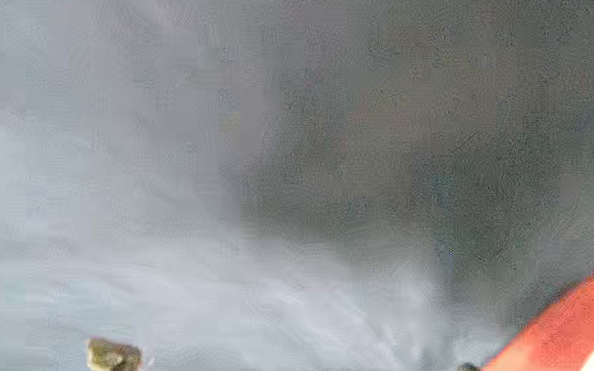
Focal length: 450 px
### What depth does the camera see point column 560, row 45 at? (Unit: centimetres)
approx. 11.7 centimetres

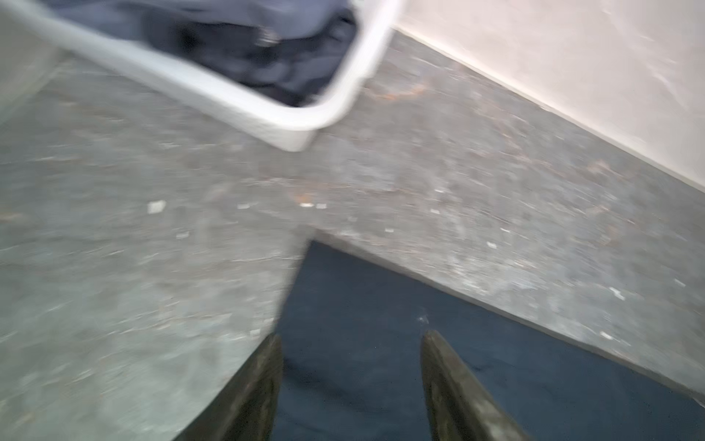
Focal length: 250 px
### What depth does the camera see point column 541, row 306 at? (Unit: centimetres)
approx. 26.7 centimetres

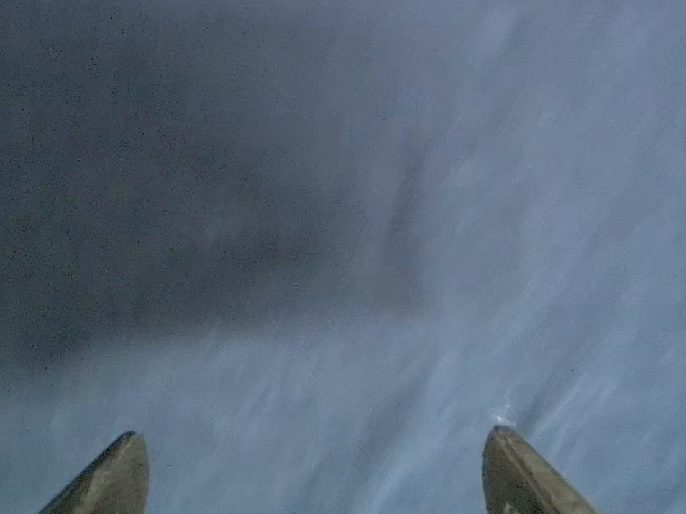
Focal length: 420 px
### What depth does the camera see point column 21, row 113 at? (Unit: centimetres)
approx. 11.0 centimetres

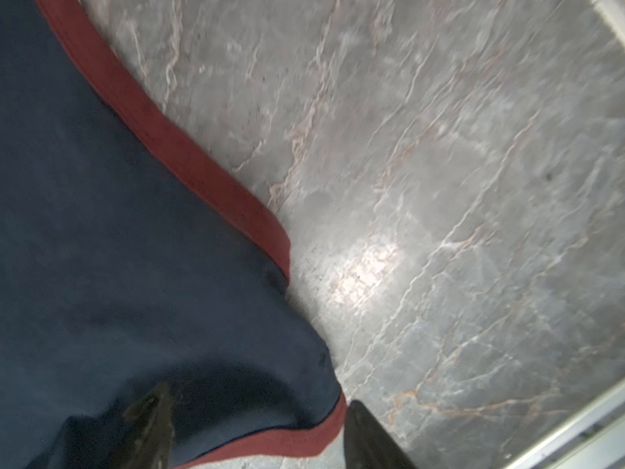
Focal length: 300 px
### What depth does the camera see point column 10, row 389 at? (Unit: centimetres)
approx. 13.5 centimetres

